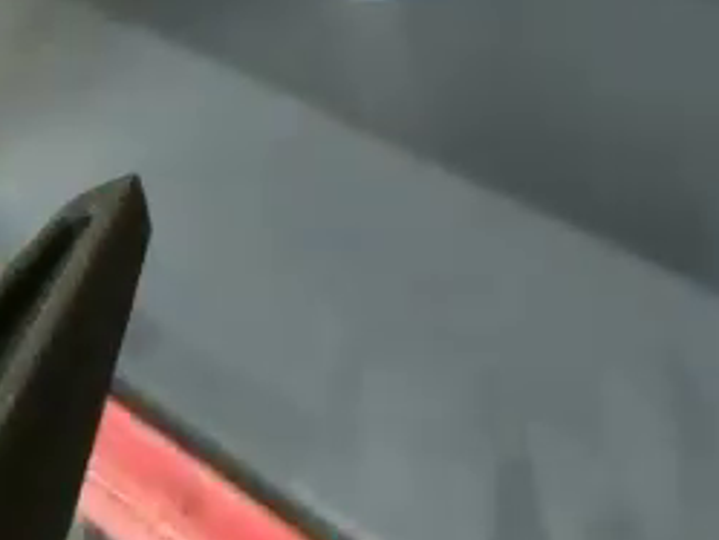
**The point at (345, 244) or the point at (423, 501), farther from camera?**
Farther: the point at (345, 244)

**Looking at this photo, is the point at (391, 174) or the point at (243, 18) farther from where the picture was taken?**
The point at (243, 18) lies farther out.

**Tell me the distance between the camera and the point at (327, 105). I need it in cm.**
Estimated at 41.5 cm.

**i need the depth for the point at (342, 440)
I need it in cm.**
That's 32.4 cm.

**I want to know how far the point at (342, 440) is from the point at (345, 244). I need it in cm.**
I get 8.3 cm.

